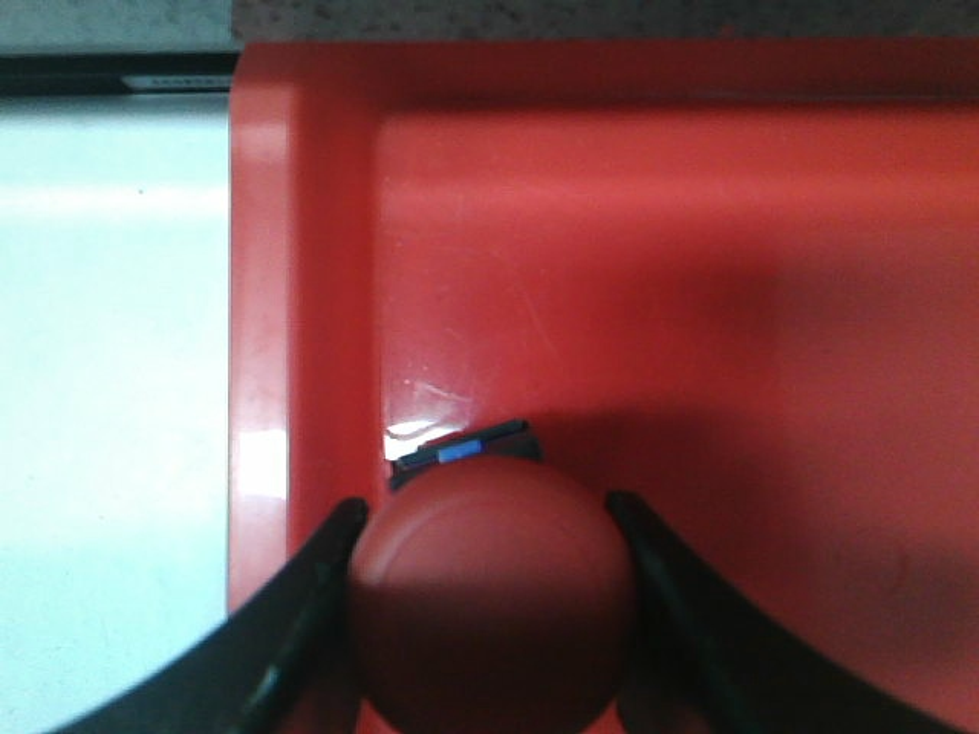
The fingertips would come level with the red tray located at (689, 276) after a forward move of 2.9 inches.
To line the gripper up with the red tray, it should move 1.7 inches to the right and 1.0 inches up.
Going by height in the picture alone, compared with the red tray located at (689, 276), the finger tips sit lower.
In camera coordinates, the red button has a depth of 3.6 inches.
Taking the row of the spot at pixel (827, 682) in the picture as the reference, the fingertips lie above it.
